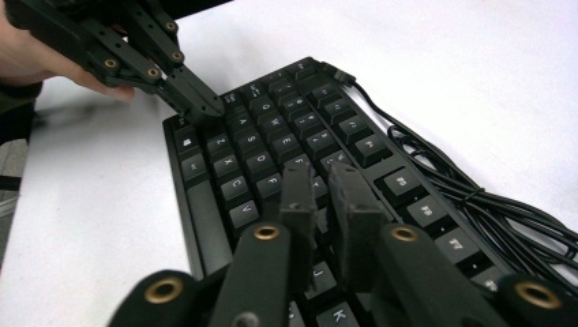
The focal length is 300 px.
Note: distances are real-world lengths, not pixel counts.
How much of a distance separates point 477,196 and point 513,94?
10.5cm

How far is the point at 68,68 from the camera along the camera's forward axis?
7.29 inches

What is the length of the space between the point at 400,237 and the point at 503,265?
0.08 m

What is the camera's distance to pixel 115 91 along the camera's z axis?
19.8 cm

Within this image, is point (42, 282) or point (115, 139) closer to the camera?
point (42, 282)

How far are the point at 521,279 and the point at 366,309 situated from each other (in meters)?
0.08

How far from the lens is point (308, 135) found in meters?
0.19

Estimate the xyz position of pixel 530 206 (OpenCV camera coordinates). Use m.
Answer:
(0.117, 0.021, 0.142)

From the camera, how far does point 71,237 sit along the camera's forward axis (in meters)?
0.19

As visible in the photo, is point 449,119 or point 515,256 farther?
point 449,119

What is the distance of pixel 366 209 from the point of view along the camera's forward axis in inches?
2.88

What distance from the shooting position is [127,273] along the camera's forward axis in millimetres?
171

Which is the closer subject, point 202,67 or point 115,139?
point 115,139

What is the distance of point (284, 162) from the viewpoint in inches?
6.95

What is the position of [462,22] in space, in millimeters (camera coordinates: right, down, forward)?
(159, -129, 268)

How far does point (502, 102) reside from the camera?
201 millimetres

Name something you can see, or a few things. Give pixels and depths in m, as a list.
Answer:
- key rows (273, 136): 0.190 m

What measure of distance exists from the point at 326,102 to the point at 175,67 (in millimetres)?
102
